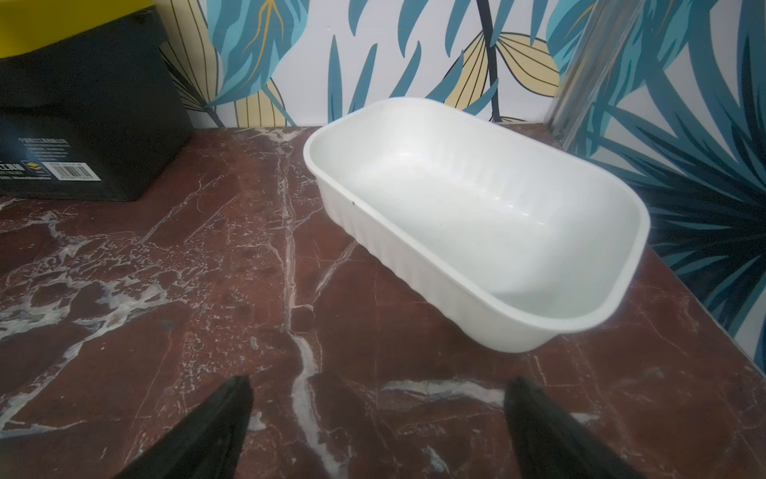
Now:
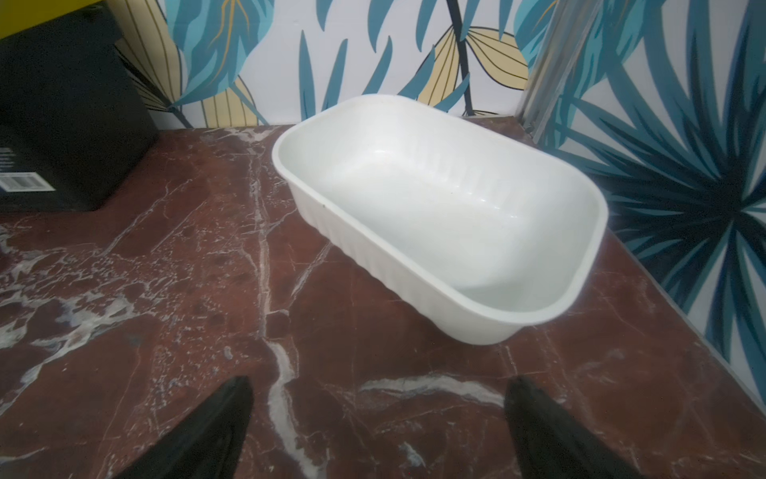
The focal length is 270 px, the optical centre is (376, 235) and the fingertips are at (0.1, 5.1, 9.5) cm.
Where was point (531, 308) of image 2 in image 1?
[568, 315]
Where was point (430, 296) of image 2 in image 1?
[459, 298]
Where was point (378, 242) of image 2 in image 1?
[409, 239]
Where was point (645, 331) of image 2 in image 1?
[688, 350]
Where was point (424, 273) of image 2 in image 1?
[457, 271]
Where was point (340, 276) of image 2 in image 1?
[364, 275]
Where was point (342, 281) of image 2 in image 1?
[367, 280]
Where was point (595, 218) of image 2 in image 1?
[635, 228]
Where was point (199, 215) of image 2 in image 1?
[230, 209]
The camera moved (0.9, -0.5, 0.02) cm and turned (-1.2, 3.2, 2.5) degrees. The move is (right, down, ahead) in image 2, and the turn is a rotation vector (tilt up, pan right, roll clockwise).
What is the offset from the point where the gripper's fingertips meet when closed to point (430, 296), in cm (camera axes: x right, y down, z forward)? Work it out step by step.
Match in image 1: (459, 298)
Lens distortion: small
Without the rotation = (459, 298) rotated by (1.2, -3.2, -2.5) degrees = (445, 288)
Parallax in x = 445 − 430 = 15 px
Pixels from centre = 445 − 376 = 69 px
Depth = (focal length × move right − pixels from centre × move ahead) / parallax = (270 × 0.9 − 69 × 0.02) / 15 = (243 − 1.38) / 15 = 241.62 / 15 = 16.1 cm
Right of the camera ≈ 3.2 cm
Down from the camera ≈ 3.4 cm
Offset = (right, down, depth) − fingertips = (3.2, 3.4, 16.1) − (0.1, 5.1, 9.5) = (3.1, -1.7, 6.6) cm
Between the fingers? no
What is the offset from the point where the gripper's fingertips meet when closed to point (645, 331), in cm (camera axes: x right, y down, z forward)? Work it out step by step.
Match in image 1: (688, 350)
Lens distortion: small
Without the rotation = (688, 350) rotated by (1.2, -3.2, -2.5) degrees = (657, 324)
Parallax in x = 657 − 645 = 12 px
Pixels from centre = 657 − 376 = 281 px
Depth = (focal length × move right − pixels from centre × move ahead) / parallax = (270 × 0.9 − 281 × 0.02) / 12 = (243 − 5.62) / 12 = 237.38 / 12 = 19.8 cm
Right of the camera ≈ 19.8 cm
Down from the camera ≈ 6.6 cm
Offset = (right, down, depth) − fingertips = (19.8, 6.6, 19.8) − (0.1, 5.1, 9.5) = (19.7, 1.5, 10.3) cm
Between the fingers? no
